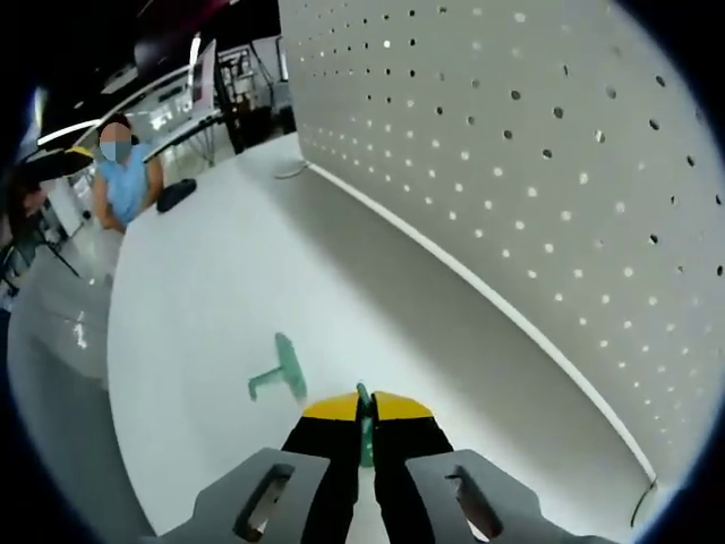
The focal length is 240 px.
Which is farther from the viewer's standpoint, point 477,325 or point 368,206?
point 368,206

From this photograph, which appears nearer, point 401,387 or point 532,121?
point 532,121

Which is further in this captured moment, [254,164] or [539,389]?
[254,164]

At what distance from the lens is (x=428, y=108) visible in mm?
132

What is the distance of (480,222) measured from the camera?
0.157 m

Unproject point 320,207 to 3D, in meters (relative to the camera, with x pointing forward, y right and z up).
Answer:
(0.273, -0.056, 0.086)

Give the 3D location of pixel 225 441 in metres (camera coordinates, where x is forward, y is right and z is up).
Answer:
(0.119, -0.099, -0.113)

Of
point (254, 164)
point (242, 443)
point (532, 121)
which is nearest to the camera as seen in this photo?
point (532, 121)

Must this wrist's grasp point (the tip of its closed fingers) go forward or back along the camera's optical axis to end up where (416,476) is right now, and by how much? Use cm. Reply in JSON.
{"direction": "back", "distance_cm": 8.1}

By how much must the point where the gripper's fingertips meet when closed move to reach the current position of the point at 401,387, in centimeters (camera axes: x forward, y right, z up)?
(1.8, 1.2, -1.4)

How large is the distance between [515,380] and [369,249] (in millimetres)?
169

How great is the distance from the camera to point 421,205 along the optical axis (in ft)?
0.656

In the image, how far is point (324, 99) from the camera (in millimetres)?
215

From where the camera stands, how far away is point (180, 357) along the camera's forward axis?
0.519 feet

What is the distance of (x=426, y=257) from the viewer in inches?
8.45

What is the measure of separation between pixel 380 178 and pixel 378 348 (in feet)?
0.535

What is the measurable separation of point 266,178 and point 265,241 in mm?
169

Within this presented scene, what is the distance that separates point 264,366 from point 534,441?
0.203 meters

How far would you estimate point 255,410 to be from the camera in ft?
0.446

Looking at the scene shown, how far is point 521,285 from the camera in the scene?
150 mm

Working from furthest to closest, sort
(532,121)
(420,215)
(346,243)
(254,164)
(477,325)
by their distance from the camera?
1. (254,164)
2. (346,243)
3. (420,215)
4. (477,325)
5. (532,121)

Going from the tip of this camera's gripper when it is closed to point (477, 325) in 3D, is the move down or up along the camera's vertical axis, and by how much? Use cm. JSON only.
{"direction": "up", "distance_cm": 2.1}

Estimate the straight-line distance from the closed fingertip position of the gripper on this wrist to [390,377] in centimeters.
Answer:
2.5

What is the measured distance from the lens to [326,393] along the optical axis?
14.5 cm

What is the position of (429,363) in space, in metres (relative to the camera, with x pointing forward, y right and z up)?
(0.155, 0.043, -0.057)

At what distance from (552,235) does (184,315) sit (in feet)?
1.010

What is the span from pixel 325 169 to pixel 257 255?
0.538ft
